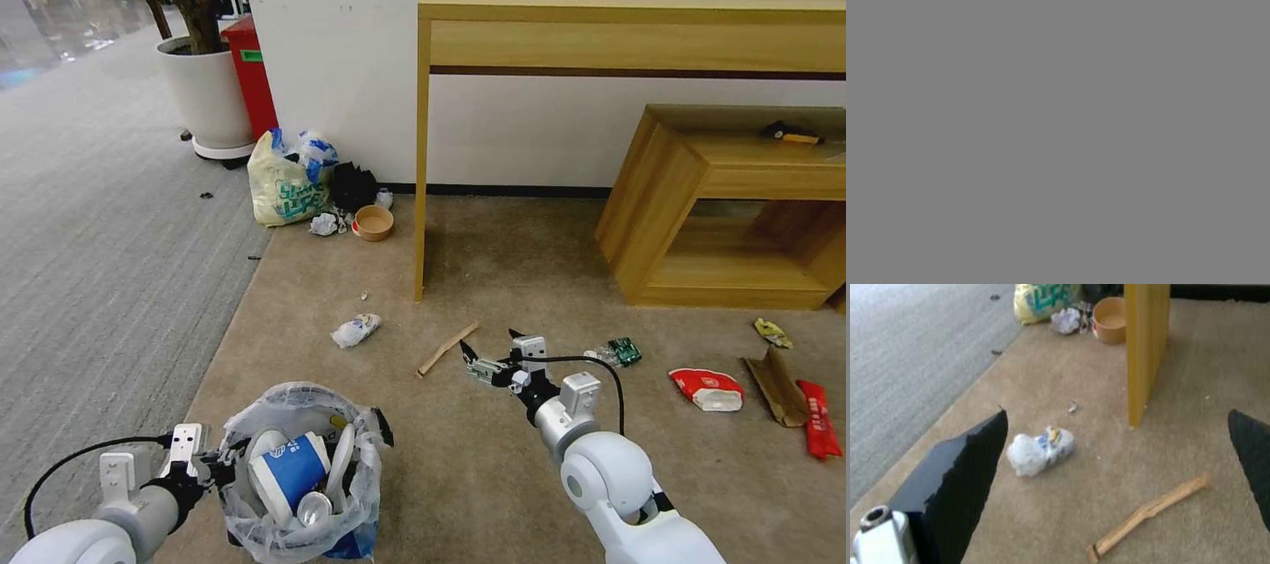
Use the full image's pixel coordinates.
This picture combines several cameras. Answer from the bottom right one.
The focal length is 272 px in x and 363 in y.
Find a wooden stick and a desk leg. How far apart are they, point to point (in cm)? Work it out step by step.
Wooden stick: at (1146, 517), depth ≈ 50.4 cm
Desk leg: at (1146, 321), depth ≈ 62.1 cm
Gap across the image ≈ 30.6 cm
Depth gap = 62.1 − 50.4 = 11.7 cm
Distance = √(gap across the image² + depth gap²) = √(30.6² + 11.7²) = 32.8 cm
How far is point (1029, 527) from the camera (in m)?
0.527
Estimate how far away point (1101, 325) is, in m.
0.984
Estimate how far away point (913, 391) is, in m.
0.912
